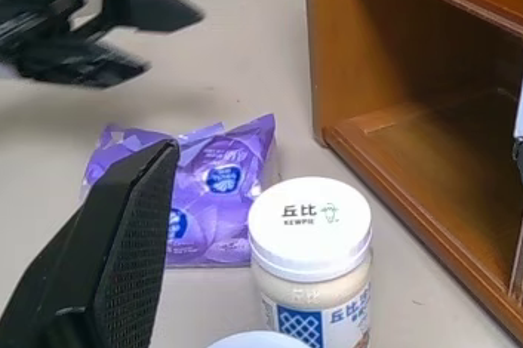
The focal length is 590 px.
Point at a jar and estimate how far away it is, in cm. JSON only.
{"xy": [310, 222], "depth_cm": 23.6}
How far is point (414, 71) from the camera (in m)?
0.399
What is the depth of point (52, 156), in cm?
42.4
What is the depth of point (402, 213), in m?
0.333
